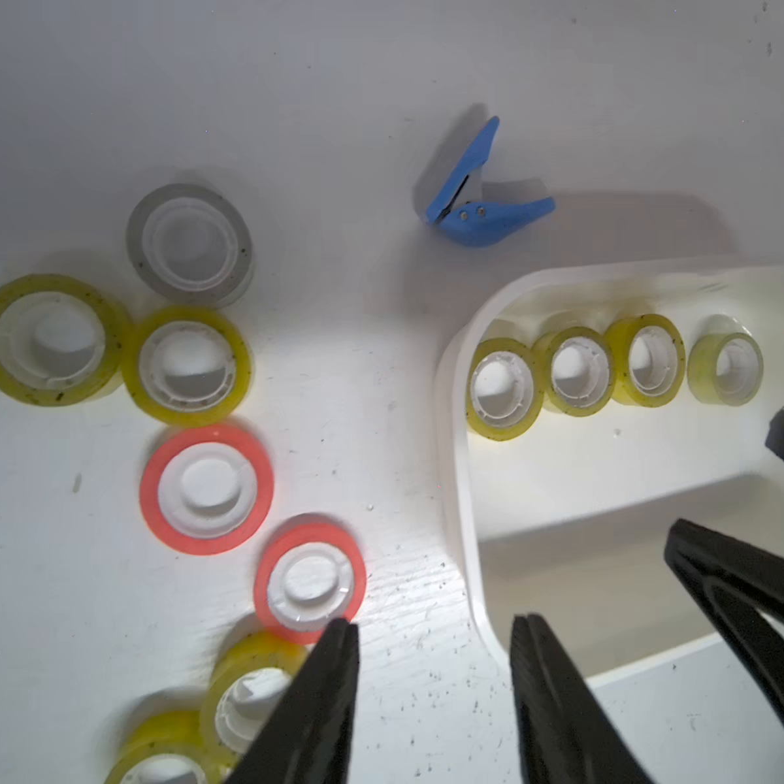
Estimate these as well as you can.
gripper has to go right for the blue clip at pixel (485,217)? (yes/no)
yes
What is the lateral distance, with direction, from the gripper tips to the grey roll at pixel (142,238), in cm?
In the left-right direction, the grey roll at pixel (142,238) is displaced from the claw by 12.1 cm to the left.
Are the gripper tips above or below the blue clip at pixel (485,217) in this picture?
In the picture, the gripper tips are below the blue clip at pixel (485,217).
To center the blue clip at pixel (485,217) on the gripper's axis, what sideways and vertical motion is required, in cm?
In the tool frame, pointing the fingers straight at the blue clip at pixel (485,217) calls for a shift of 2.2 cm to the right and 5.9 cm up.
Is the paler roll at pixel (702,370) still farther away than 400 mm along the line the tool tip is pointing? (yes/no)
no
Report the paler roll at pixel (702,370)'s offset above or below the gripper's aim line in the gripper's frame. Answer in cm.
For the arm to point straight at the paler roll at pixel (702,370), its up/down shift in gripper coordinates is 2.4 cm down.
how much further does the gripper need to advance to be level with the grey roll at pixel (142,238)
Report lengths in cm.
The along-axis distance from the fingertips to the grey roll at pixel (142,238) works out to 12.3 cm.
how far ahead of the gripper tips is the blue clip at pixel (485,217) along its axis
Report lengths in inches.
Only counting the approach direction, the blue clip at pixel (485,217) is forward of the fingertip plane by 6.4 in.
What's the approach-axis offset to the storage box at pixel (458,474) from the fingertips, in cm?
In the pointing direction, the distance still to close between the jaws and the storage box at pixel (458,474) is 7.2 cm.
